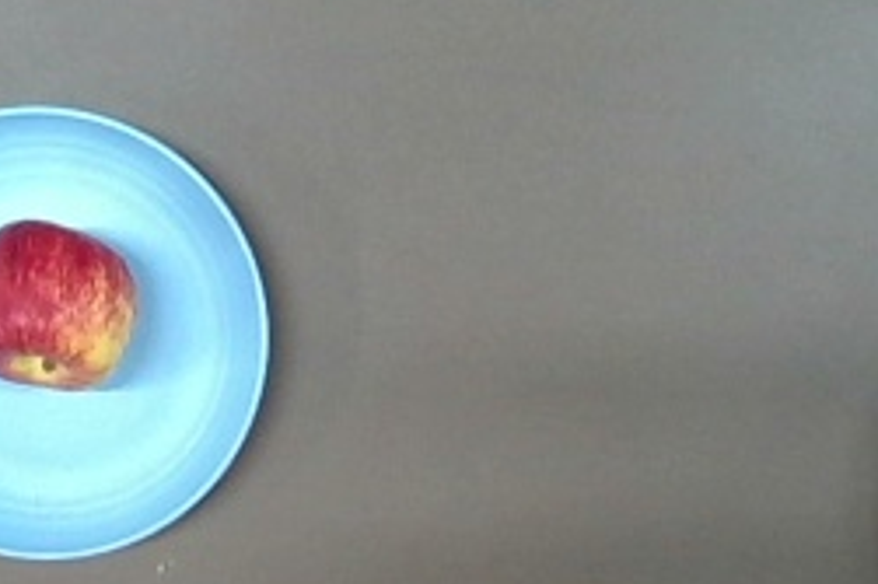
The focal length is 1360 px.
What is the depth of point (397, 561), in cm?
64.0
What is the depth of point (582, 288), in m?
0.618
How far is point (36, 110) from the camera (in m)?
0.580
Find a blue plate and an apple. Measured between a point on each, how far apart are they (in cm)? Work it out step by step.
Blue plate: pixel (15, 470), depth ≈ 61.8 cm
Apple: pixel (47, 295), depth ≈ 53.2 cm
Offset in the image plane ≈ 7.5 cm
Depth offset = 61.8 − 53.2 = 8.6 cm
Distance = √(offset in the image plane² + depth offset²) = √(7.5² + 8.6²) = 11.4 cm
